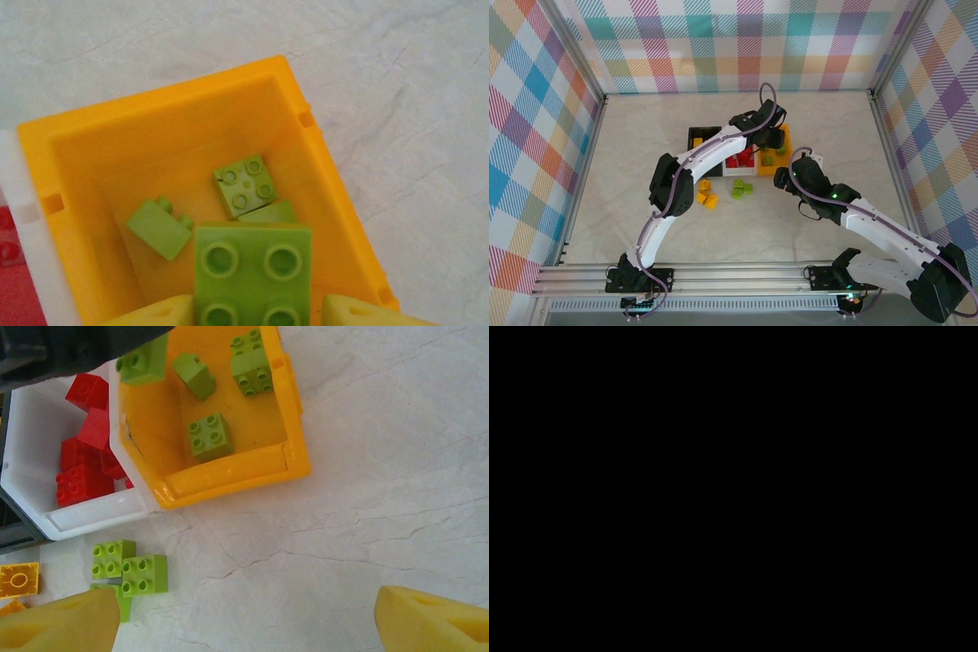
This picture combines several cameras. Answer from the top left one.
1. Tell me how far into the scene the lime brick at x=254, y=312 sits, measured from the camera.
[a] 2.5 centimeters
[b] 8.5 centimeters
[c] 1.4 centimeters
[d] 4.6 centimeters
[b] 8.5 centimeters
2. Align with the white bin at x=20, y=213: left or right?
[a] right
[b] left
[b] left
3. fingertips to the orange bin at x=162, y=95 under 20 centimeters?
[a] Yes
[b] No
[a] Yes
4. Along the line the hand is pointing, how far ahead of the fingertips does the white bin at x=20, y=213 lie?
[a] 3.5 centimeters
[b] 1.6 centimeters
[c] 2.3 centimeters
[d] 5.3 centimeters
[a] 3.5 centimeters
5. How far vertically does the white bin at x=20, y=213 sit from the gripper's forward line, in the gripper's own frame?
1.2 centimeters up
